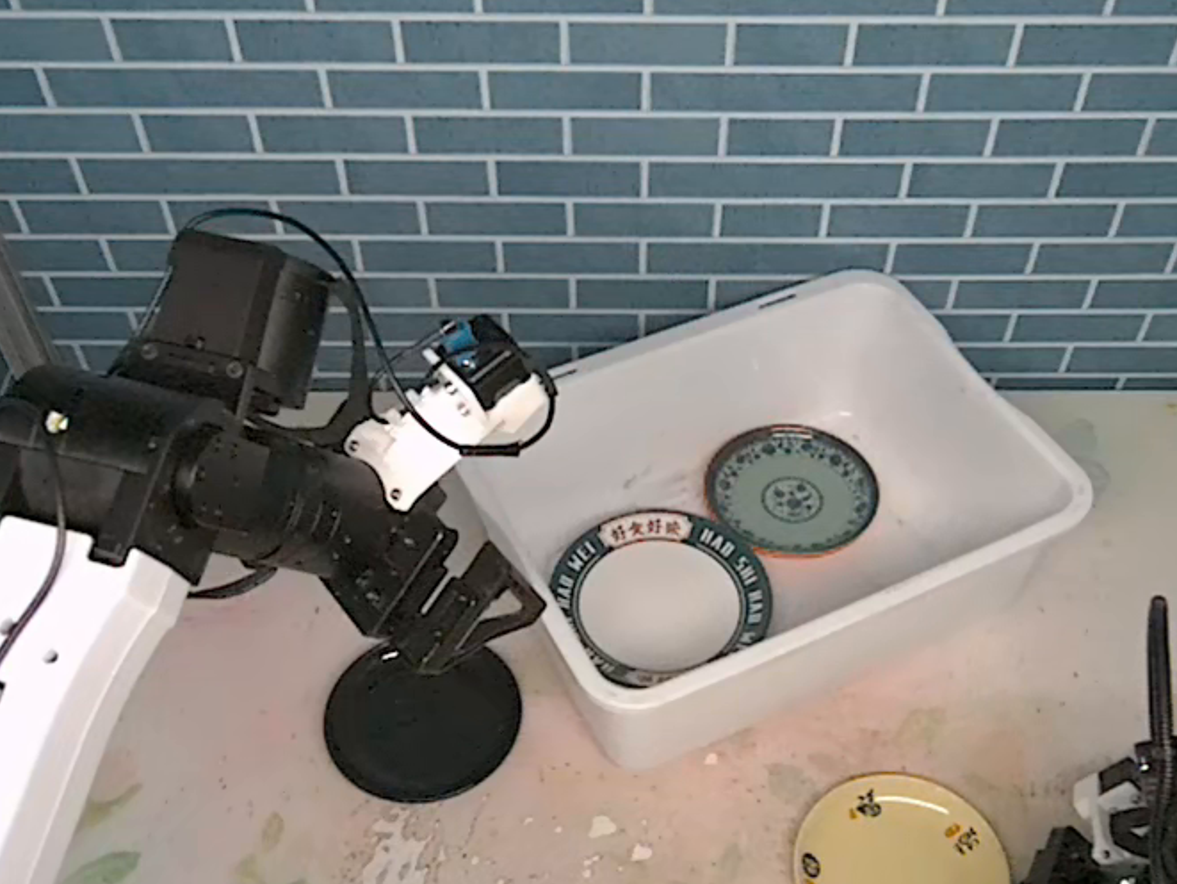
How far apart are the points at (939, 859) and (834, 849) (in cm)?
7.5
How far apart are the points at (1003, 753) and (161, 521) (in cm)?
73.0
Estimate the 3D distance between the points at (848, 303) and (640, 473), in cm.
23.2
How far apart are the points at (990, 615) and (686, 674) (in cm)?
35.0
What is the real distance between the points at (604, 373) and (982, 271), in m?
0.364
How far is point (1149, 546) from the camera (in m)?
1.145
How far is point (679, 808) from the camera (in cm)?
97.1
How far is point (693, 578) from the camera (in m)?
1.083
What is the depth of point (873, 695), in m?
1.032
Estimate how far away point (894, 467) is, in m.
1.180
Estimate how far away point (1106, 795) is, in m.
0.879
